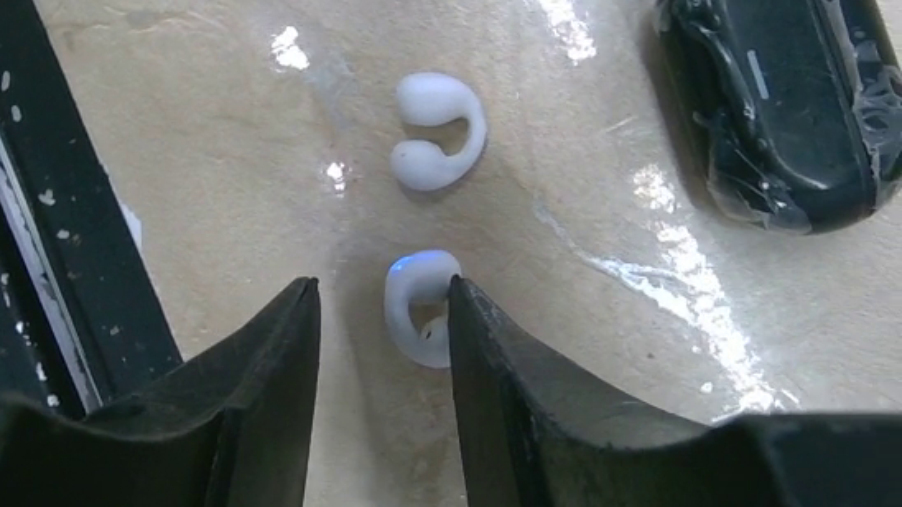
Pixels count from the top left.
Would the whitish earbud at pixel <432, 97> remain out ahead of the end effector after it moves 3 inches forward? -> No.
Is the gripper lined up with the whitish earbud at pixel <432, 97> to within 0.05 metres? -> Yes.
